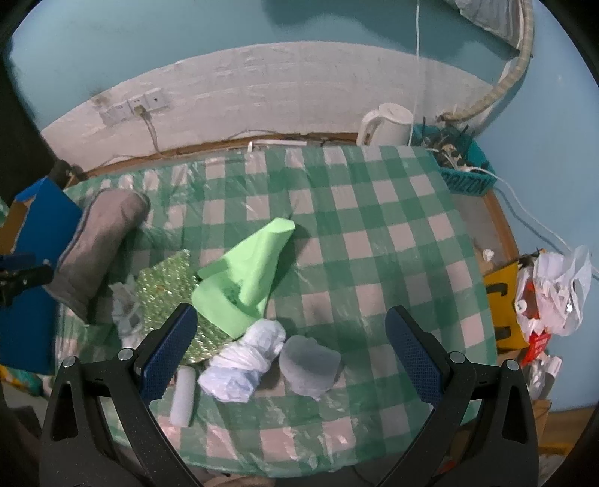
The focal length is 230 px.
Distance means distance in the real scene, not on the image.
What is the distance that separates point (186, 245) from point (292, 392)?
0.695 ft

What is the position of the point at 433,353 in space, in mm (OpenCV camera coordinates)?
(52, 40, 65)

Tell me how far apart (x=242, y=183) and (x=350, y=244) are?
0.537ft

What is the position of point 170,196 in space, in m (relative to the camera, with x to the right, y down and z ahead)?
(-0.174, -0.068, 0.300)

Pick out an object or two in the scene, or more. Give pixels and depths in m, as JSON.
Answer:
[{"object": "glossy plastic-covered checked tablecloth", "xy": [374, 232], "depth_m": 0.274}]

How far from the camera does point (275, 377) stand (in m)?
0.200

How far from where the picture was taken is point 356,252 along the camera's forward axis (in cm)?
26.5

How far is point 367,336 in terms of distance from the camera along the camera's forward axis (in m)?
0.219

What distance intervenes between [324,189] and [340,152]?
0.065m

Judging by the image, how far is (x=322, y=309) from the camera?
0.782ft

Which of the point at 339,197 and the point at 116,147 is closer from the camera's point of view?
the point at 339,197

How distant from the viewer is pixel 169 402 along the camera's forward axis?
0.178 m

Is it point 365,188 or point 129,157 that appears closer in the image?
point 365,188

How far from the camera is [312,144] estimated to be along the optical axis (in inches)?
33.66

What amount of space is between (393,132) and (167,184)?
0.629 meters

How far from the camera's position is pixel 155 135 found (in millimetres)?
773

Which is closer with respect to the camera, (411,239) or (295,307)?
(295,307)

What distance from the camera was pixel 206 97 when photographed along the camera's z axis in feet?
2.172
